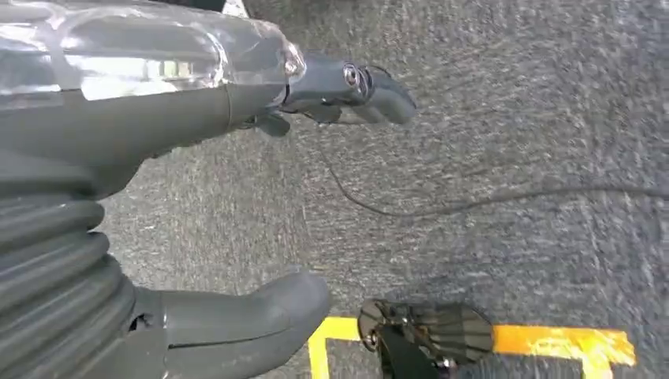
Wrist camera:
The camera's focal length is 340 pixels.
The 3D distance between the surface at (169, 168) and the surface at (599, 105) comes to 79.2 cm.
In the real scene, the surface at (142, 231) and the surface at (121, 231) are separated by 10.4 cm, point to point.
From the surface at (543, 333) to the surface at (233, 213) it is 55.0 cm.
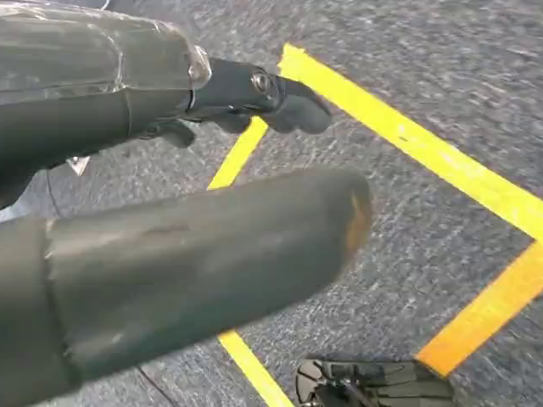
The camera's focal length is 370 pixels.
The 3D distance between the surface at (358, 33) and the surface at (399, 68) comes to 7.3 cm.
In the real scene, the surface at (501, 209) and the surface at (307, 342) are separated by 28.9 cm, point to point.
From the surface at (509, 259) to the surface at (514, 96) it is 16.8 cm.
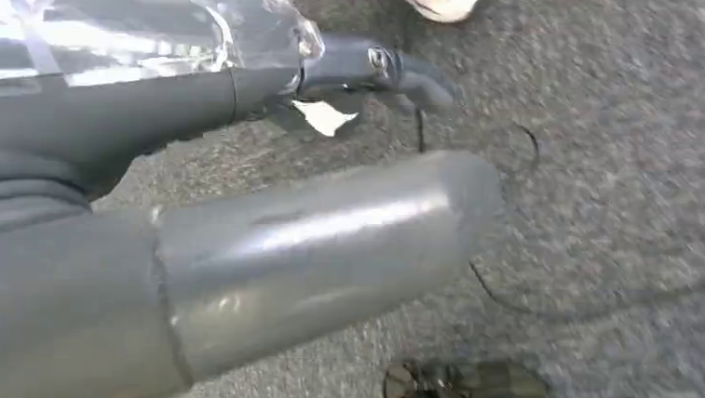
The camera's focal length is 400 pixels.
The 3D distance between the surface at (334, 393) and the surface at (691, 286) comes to 44.9 cm.
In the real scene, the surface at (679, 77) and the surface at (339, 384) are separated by 54.1 cm, point to point.
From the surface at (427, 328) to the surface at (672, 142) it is 32.8 cm.
